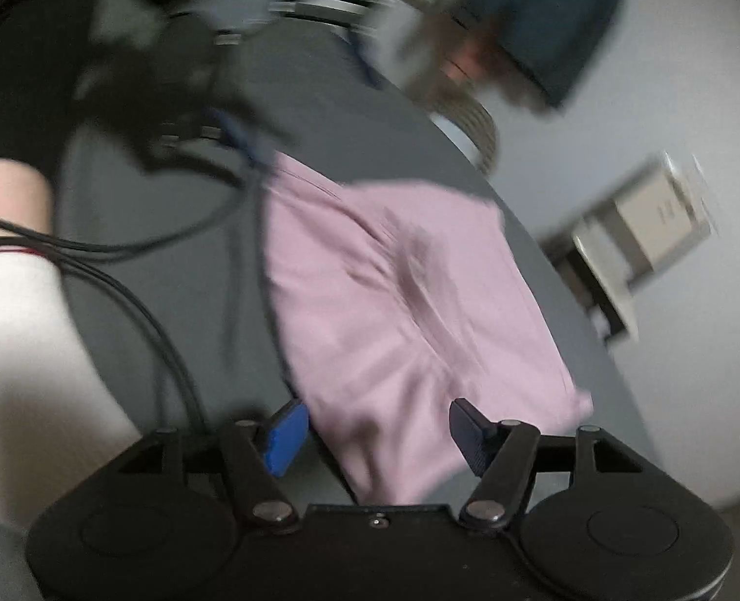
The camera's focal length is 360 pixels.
I want the one farther from the camera, the round woven basket at 476,124 or the pink garment at 402,305. the round woven basket
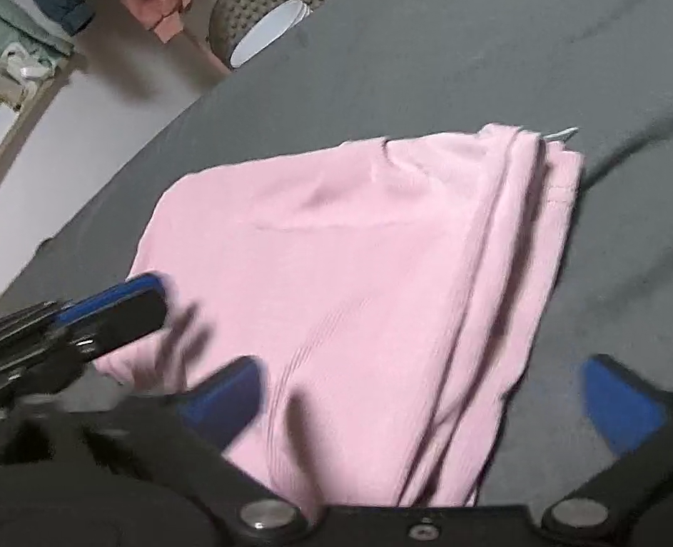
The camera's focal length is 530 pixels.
I want the one farther from the camera, pixel 149,303 or pixel 648,360. pixel 149,303
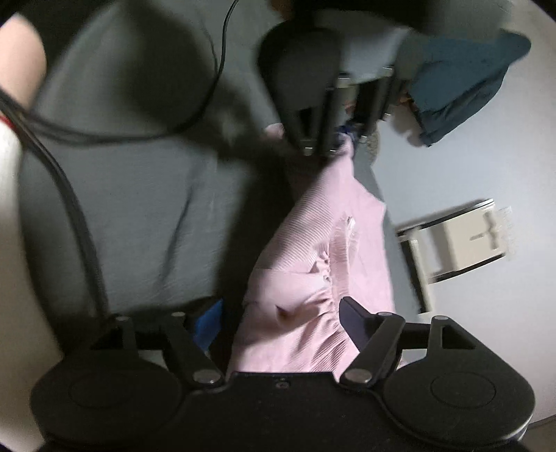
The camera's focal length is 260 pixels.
I want the one farther from the camera, pixel 435,147 or the dark blue cloth at 462,87. pixel 435,147
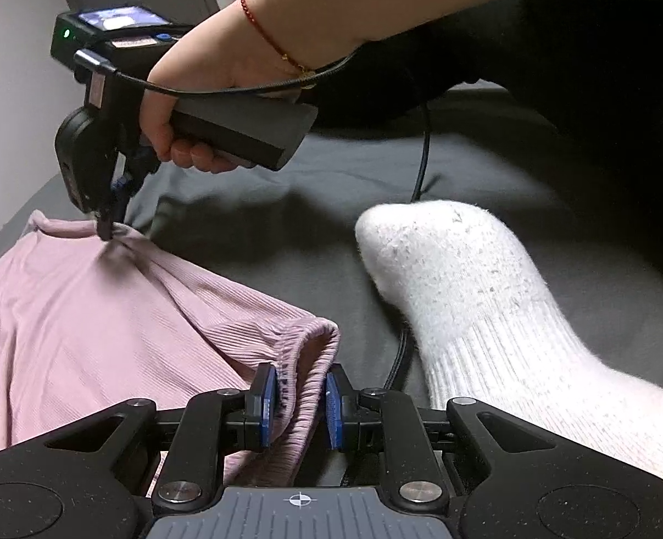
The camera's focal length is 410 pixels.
I want the one farther from the camera, pixel 537,221 or pixel 287,249. pixel 287,249
